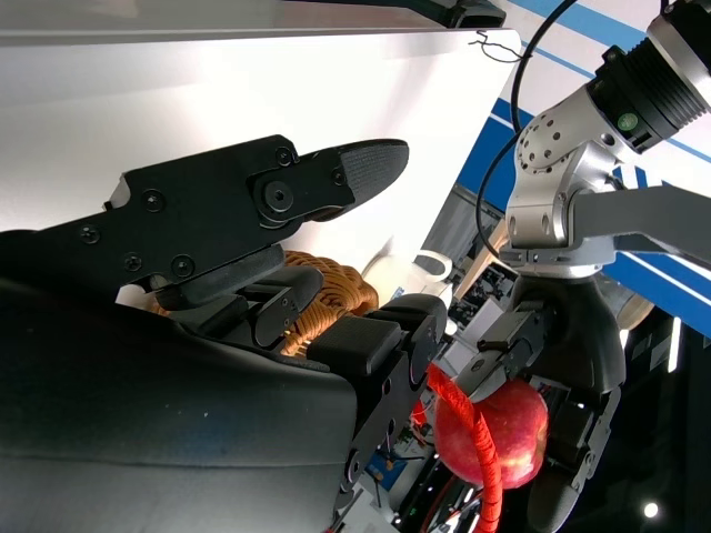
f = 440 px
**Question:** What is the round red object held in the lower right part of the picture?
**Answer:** It is an apple.

**Question:** Estimate the camera's range to the apple at (x=518, y=428). I need it in m. Format: JSON
**Answer:** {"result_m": 0.250}

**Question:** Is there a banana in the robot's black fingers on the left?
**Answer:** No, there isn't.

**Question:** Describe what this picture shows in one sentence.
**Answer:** A black robotic hand is in the foreground beside a white surface, with a woven tan object near its fingers, while another robot arm on the right holds a red apple in a cluttered workspace.

**Question:** The spot at (x=330, y=79) is how far from the camera, in m? Format: JSON
**Answer:** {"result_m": 0.284}

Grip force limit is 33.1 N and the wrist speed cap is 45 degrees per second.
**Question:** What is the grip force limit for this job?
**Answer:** The grip force limit is 33.1 N.

**Question:** I need to know which is nearer the camera, the spot at (x=70, y=23) or the spot at (x=403, y=51). Format: JSON
**Answer:** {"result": "spot at (x=70, y=23)"}

